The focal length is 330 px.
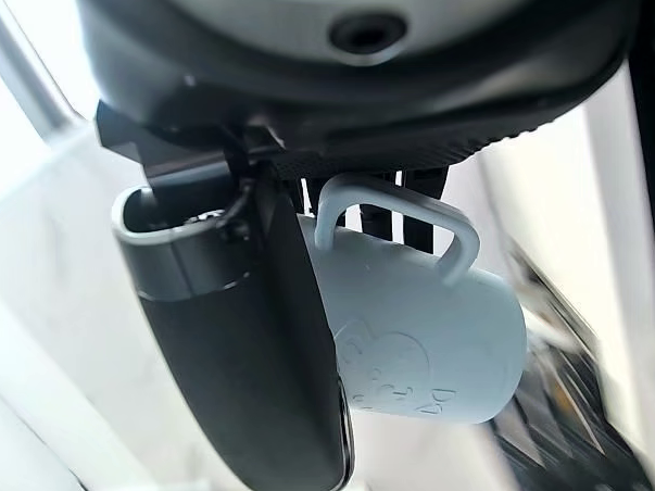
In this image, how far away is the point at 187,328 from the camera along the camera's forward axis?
2.49 inches

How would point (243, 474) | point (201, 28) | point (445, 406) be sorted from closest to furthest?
point (201, 28) < point (243, 474) < point (445, 406)

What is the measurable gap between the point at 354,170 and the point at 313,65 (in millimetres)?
45

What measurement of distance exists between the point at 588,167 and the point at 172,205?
15.58 inches

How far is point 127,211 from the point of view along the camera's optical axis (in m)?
0.061

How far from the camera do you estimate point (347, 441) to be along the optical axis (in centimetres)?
9.4

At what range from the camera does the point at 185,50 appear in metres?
0.048

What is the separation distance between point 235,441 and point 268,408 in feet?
0.038

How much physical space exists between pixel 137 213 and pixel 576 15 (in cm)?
7.8

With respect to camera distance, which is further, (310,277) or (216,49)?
(310,277)

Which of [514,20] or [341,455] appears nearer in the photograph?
[514,20]

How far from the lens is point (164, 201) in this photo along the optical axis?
0.061 metres

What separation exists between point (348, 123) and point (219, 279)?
0.118ft

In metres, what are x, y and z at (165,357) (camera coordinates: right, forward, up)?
(-0.034, 0.067, -0.023)

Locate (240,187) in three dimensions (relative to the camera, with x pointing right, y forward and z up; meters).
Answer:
(-0.016, 0.061, 0.011)

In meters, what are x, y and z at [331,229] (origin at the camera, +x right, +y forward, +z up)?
(0.001, 0.105, 0.005)

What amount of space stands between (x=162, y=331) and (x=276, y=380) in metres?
0.025

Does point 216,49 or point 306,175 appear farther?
point 306,175

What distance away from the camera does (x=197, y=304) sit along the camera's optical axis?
0.202ft

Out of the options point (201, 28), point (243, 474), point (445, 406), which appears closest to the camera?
point (201, 28)

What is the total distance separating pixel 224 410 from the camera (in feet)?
0.231

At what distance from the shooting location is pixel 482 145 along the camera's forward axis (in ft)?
0.226

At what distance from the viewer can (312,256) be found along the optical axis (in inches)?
4.16
